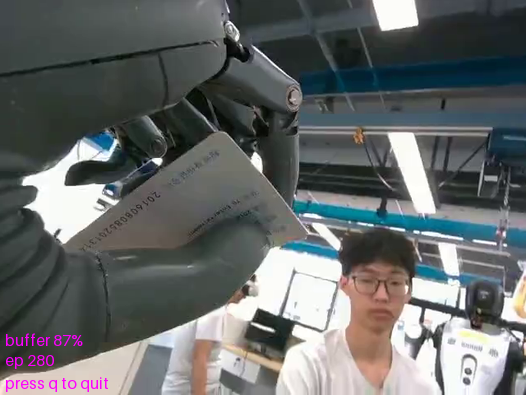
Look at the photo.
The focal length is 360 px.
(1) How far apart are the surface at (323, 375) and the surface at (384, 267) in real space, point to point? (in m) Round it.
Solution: 0.27
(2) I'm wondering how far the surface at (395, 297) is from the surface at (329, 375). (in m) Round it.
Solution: 0.22
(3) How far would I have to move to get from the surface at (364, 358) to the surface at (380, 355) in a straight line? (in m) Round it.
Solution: 0.04
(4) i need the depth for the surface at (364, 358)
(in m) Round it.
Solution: 0.79
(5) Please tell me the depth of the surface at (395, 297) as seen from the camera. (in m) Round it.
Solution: 0.76
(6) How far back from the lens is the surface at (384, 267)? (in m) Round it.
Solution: 0.76
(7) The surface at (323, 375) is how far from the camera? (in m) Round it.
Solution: 0.75
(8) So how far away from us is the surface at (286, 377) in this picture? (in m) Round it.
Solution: 0.76
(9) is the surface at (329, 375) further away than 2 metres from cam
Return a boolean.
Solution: false
